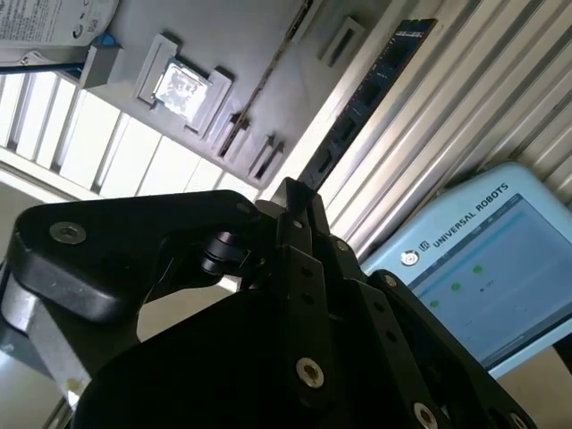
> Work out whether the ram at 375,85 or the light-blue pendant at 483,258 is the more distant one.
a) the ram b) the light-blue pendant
b) the light-blue pendant
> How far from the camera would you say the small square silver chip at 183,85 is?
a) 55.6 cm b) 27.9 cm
b) 27.9 cm
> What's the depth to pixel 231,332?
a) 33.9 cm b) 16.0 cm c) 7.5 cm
c) 7.5 cm
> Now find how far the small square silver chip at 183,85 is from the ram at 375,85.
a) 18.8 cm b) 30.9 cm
a) 18.8 cm
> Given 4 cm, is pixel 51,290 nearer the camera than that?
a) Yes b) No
b) No
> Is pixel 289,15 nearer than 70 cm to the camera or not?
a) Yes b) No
a) Yes
